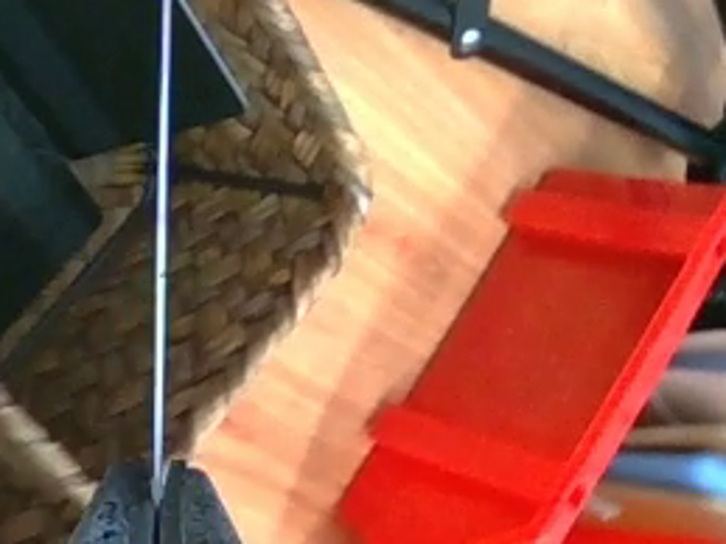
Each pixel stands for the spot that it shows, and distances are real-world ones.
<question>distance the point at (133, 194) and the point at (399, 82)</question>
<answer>4.1 in.</answer>
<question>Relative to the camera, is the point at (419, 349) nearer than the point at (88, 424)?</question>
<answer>No.</answer>
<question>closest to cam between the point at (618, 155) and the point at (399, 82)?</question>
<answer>The point at (399, 82).</answer>
